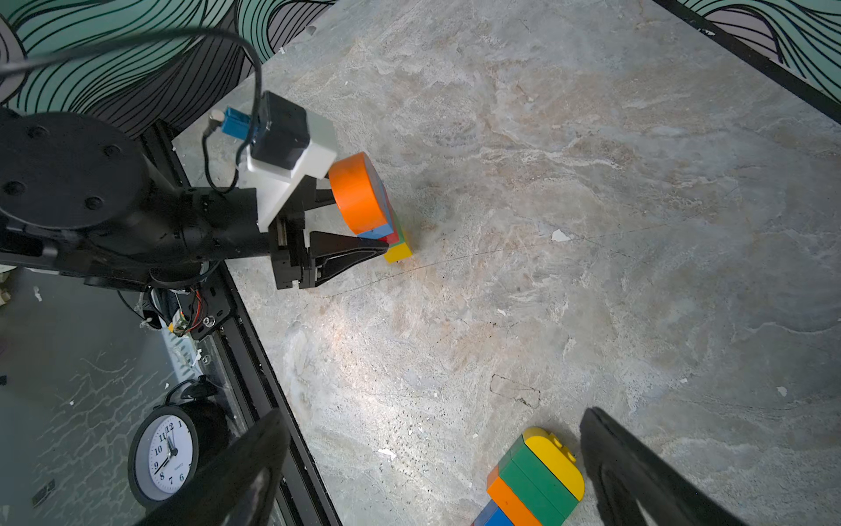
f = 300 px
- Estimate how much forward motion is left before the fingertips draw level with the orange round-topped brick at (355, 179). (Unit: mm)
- 182 millimetres
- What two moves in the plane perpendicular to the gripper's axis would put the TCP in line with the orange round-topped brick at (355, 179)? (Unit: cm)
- Left 6.2 centimetres; up 3.4 centimetres
